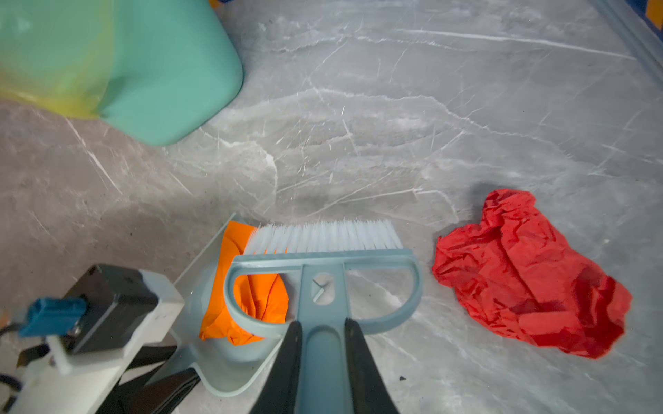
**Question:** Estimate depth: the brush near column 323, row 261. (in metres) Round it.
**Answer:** Approximately 0.12 m.

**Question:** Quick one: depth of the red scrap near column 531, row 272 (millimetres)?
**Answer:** Depth: 170 mm.

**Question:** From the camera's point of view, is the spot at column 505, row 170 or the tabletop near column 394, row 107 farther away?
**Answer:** Farther: the tabletop near column 394, row 107

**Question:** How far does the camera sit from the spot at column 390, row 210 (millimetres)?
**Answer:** I'd say 230 mm.

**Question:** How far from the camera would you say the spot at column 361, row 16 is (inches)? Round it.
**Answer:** The spot at column 361, row 16 sits about 13 in away.

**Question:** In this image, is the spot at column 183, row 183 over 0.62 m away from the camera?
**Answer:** No

